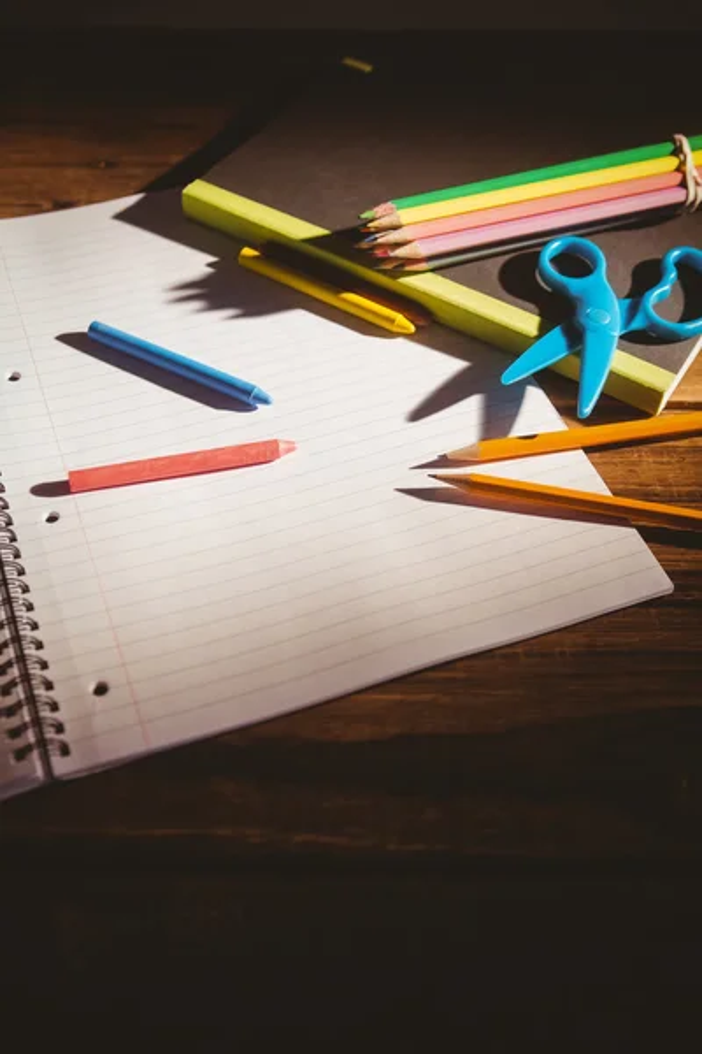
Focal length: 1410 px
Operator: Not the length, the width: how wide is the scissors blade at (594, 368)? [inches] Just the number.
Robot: 0.4
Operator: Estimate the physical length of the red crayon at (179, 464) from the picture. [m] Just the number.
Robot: 0.090
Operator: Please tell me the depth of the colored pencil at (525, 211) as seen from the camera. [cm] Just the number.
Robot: 61.2
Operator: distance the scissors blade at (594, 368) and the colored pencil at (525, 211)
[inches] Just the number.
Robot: 3.6
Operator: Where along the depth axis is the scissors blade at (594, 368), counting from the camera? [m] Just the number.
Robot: 0.563
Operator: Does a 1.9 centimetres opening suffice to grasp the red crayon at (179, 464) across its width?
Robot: yes
